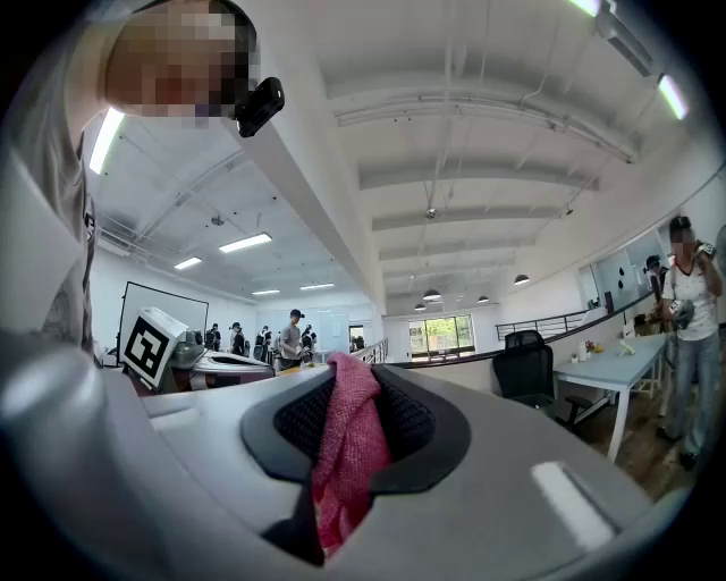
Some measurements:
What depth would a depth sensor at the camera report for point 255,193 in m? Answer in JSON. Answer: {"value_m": 2.62}
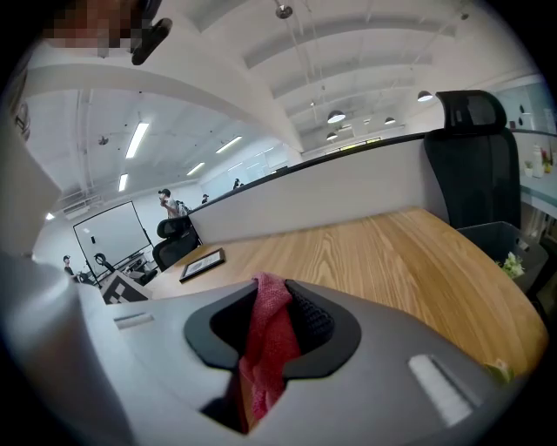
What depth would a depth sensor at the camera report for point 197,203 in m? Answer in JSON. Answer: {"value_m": 5.97}
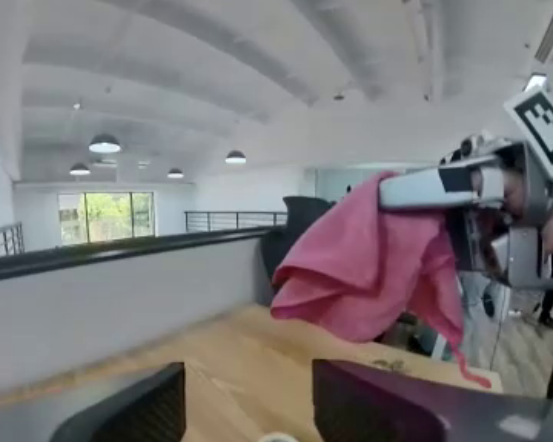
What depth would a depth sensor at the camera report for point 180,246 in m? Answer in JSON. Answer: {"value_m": 0.63}
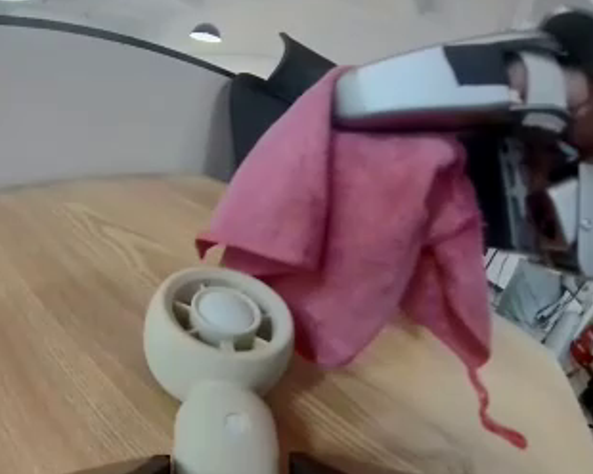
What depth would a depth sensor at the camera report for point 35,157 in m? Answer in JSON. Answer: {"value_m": 0.35}
